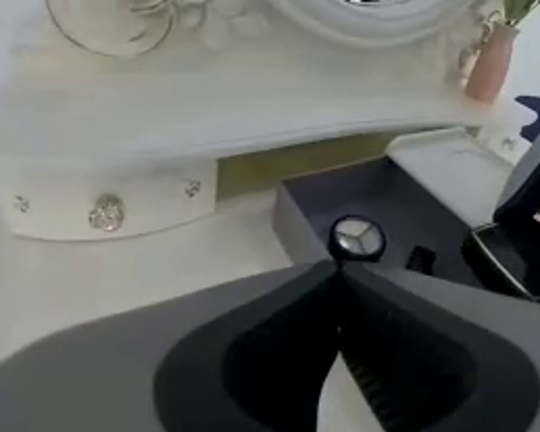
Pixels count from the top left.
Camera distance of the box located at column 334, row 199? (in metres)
approx. 0.301 m
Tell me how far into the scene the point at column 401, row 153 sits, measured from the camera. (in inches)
approx. 11.2 in
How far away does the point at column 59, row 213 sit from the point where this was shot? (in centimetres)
approx. 22.1 cm
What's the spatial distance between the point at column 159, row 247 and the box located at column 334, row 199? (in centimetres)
approx. 16.0 cm
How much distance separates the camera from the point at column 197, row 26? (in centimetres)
approx. 26.2 cm
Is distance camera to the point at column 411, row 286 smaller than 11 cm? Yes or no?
yes
